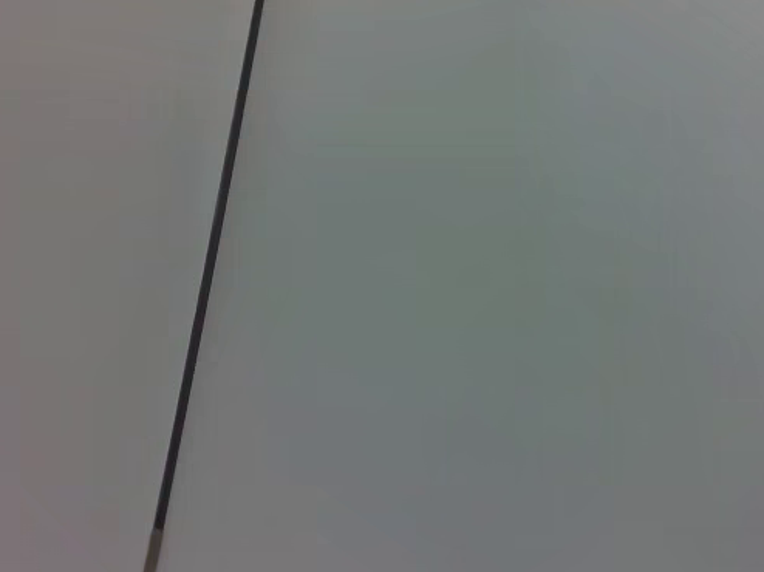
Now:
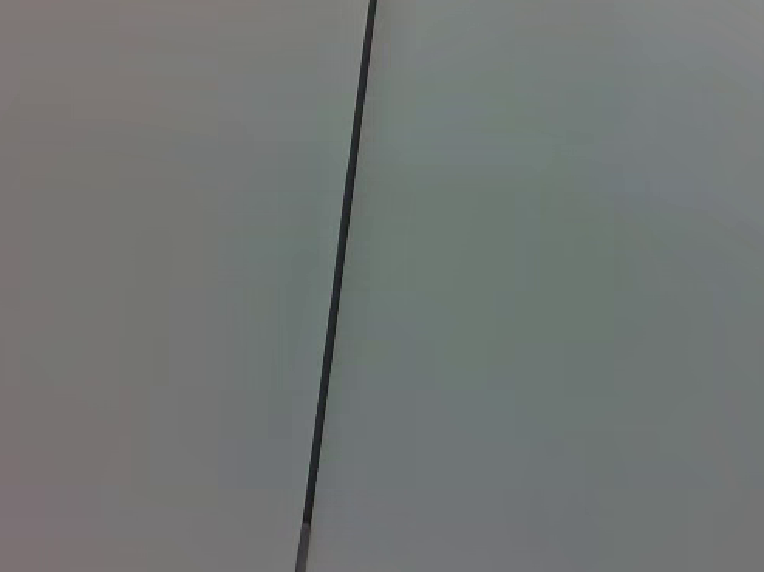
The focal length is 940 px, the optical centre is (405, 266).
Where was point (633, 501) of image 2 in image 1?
[541, 521]
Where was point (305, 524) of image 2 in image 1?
[155, 538]
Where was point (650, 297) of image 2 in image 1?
[572, 287]
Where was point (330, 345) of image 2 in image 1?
[199, 326]
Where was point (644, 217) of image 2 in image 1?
[569, 195]
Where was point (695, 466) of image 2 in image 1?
[612, 482]
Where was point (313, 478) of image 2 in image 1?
[168, 483]
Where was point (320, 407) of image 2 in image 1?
[184, 399]
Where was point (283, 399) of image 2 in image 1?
[138, 388]
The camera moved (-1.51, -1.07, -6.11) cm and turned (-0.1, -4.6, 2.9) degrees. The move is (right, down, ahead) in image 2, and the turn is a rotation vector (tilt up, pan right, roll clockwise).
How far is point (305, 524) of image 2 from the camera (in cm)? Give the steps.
Same point in image 1: (155, 538)
Lens distortion: small
Corrected for the turn = (155, 538) rotated by (0.1, 4.6, -2.9) degrees = (248, 542)
Parallax in x = 248 - 305 = -57 px
Pixels from centre = 248 - 405 = -157 px
Depth = (focal length * move right - pixels from centre * move ahead) / parallax = (940 * (-1.51) - (-157) * (-6.11)) / (-57) = (-1419.4 - 959.27) / (-57) = -2378.67 / (-57) = 41.7 cm
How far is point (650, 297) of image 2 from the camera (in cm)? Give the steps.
Same point in image 1: (572, 287)
Lens distortion: small
Corrected for the turn = (572, 287) rotated by (0.1, 4.6, -2.9) degrees = (652, 275)
Parallax in y = 275 - 297 = -22 px
Pixels from centre = 275 - 266 = 9 px
Depth = (focal length * move down - pixels from centre * move ahead) / parallax = (940 * (-1.07) - 9 * (-6.11)) / (-22) = (-1005.8 - (-54.99)) / (-22) = -950.81 / (-22) = 43.2 cm
